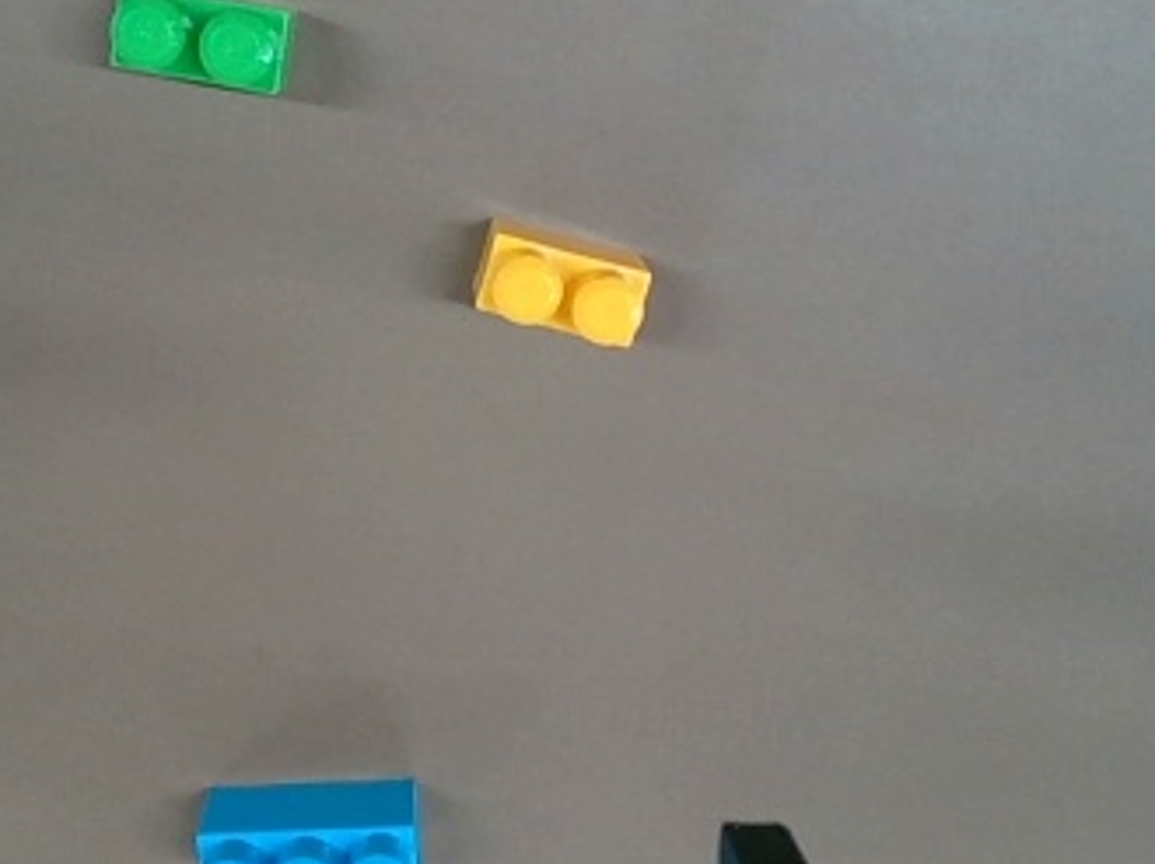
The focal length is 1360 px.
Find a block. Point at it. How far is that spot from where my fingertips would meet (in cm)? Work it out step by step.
Where the fingertips would meet: at (324, 853), depth ≈ 16.4 cm
Block: at (316, 841), depth ≈ 58.1 cm
Forward = object depth - fingertip depth = 58.1 - 16.4 = 41.7 cm
Right of the fingertips ≈ -3.0 cm
Down from the fingertips ≈ 15.3 cm
Distance = √(forward² + right² + down²) = √(41.7² + (-3.0)² + 15.3²) = 44.5 cm
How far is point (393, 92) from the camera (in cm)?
54.0
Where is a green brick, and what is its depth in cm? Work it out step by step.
Location: (183, 36)
Edges: (115, 24), (287, 53)
Size in the image = √((287 - 115)² + (53 - 24)²) = 174 px
Physical size ≈ 6.2 cm
Depth = focal length × physical size / size in the image = 1360 × 6.2 / 174 = 48.5 cm
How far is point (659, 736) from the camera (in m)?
0.61
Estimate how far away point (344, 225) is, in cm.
55.3
